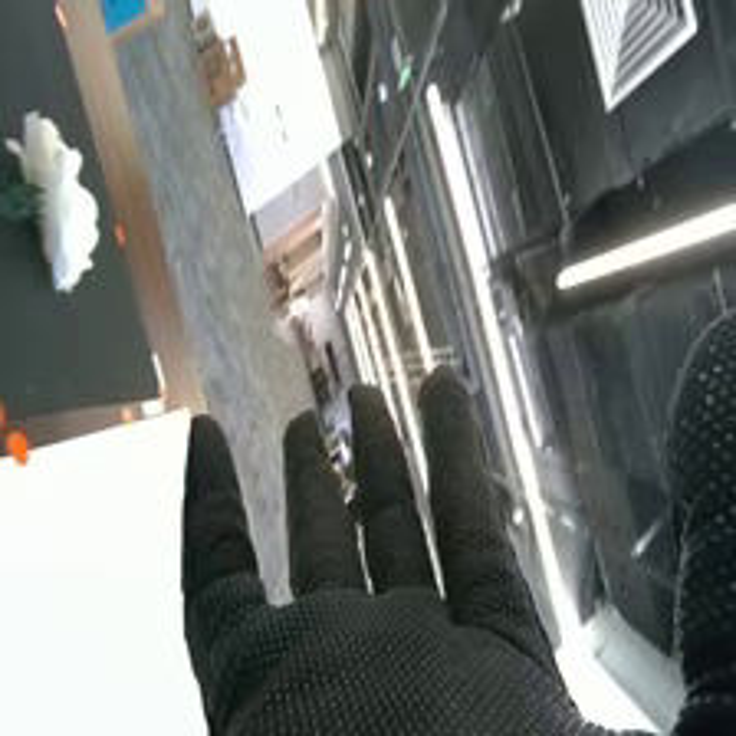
<question>how far away is the surface at (47, 573) from the camera in this shot</question>
<answer>About 216 mm.</answer>
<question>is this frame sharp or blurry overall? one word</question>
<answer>Blurry</answer>
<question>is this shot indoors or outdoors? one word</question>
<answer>Indoors</answer>
<question>What is the distance between the camera and the white flower located at (64, 205)?</question>
<answer>About 267 mm.</answer>
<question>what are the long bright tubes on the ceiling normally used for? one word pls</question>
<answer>Lighting</answer>
<question>Between the surface at (165, 353) and the surface at (83, 254), which is nearer the lens?</question>
<answer>The surface at (83, 254).</answer>
